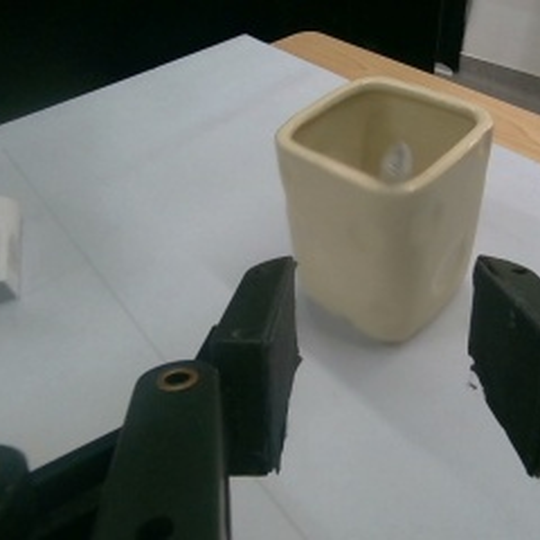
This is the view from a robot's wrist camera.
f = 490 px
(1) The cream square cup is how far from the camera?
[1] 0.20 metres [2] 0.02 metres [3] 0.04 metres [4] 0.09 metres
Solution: [1] 0.20 metres
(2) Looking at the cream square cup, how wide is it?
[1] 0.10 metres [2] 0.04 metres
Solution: [1] 0.10 metres
